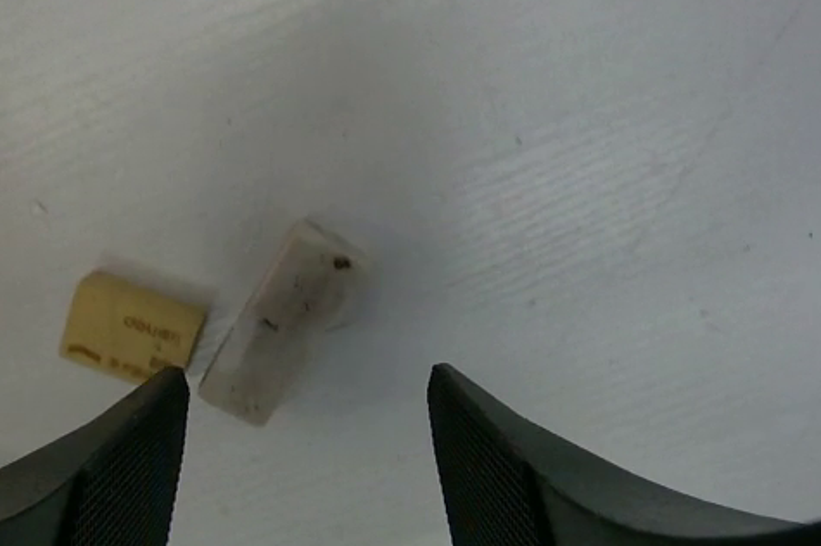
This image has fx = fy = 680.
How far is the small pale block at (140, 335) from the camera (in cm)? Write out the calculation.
Real span: about 3.1 cm
Edge pixels: (72, 310), (190, 354)
Apparent span = sqrt((190 - 72)^2 + (354 - 310)^2) = 126 px
Depth = focal length * real span / apparent span = 680 * 3.1 / 126 = 16.7 cm
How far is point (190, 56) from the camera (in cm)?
15.9
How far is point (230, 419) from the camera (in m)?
0.191
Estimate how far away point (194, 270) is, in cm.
17.7
